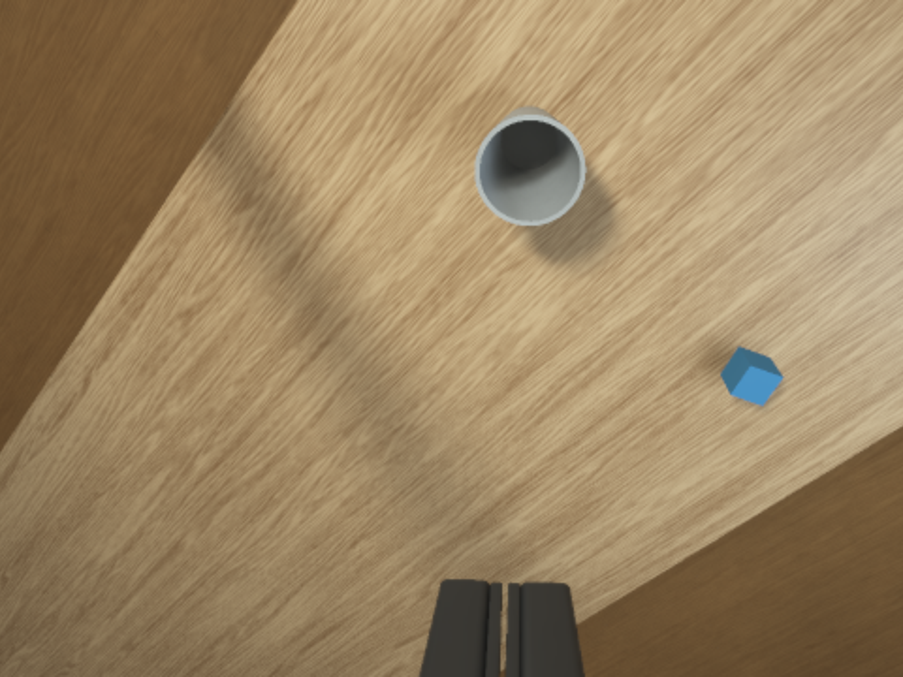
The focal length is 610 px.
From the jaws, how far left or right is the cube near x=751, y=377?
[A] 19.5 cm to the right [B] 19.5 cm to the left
[A] 19.5 cm to the right
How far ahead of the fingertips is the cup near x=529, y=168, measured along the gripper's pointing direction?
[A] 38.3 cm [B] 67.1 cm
[A] 38.3 cm
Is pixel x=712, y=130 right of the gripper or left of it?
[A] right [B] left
[A] right
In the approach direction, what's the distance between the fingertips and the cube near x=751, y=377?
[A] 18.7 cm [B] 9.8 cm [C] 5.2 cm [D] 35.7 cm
[D] 35.7 cm
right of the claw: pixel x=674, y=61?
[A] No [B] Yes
[B] Yes
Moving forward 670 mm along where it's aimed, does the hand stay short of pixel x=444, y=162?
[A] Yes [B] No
[B] No
